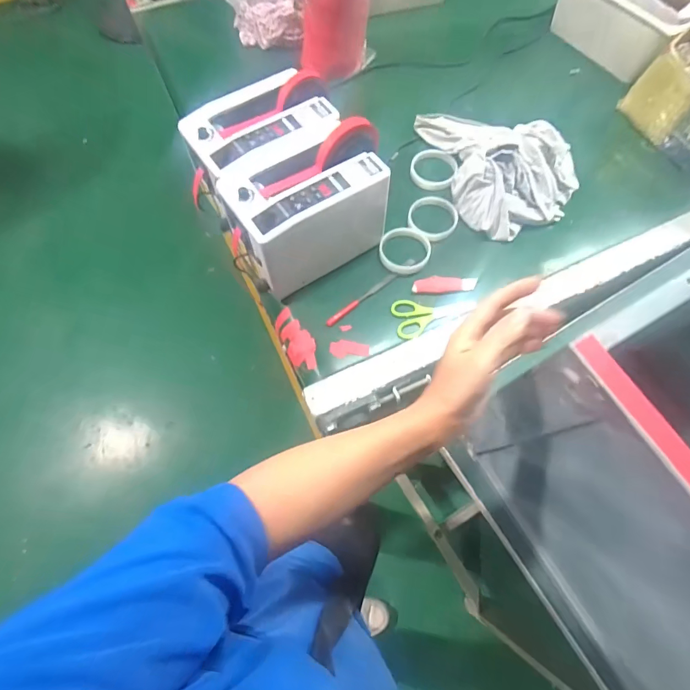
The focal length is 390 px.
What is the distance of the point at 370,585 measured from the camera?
114.1 centimetres

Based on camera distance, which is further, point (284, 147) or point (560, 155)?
point (560, 155)

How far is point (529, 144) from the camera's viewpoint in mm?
625

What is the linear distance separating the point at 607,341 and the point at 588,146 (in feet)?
2.321

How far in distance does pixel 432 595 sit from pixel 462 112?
1.268 metres

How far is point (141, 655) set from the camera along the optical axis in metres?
0.183

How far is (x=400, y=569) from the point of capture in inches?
45.76

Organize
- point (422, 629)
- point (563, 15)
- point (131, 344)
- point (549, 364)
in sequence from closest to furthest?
1. point (549, 364)
2. point (563, 15)
3. point (422, 629)
4. point (131, 344)

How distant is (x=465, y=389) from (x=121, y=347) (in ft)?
4.191

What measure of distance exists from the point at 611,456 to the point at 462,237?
467 mm

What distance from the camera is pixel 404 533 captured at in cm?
119.1

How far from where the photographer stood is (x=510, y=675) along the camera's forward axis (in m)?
1.055

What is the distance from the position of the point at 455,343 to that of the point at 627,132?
78.7 centimetres

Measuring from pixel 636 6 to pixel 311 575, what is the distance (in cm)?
112.4

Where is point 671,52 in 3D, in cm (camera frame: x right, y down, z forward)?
(55.8, -50.0, 66.6)

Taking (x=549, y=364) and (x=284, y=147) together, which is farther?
(x=284, y=147)

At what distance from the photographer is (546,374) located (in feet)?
0.960

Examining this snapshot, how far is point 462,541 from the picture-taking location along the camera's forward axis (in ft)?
3.790

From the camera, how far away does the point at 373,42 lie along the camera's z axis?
88.5 cm

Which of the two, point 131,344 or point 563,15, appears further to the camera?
point 131,344

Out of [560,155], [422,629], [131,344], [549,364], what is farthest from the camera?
[131,344]

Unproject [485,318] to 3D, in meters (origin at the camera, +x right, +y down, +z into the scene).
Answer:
(0.108, -0.020, 0.300)

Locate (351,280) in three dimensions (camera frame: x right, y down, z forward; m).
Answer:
(0.011, -0.109, 0.658)
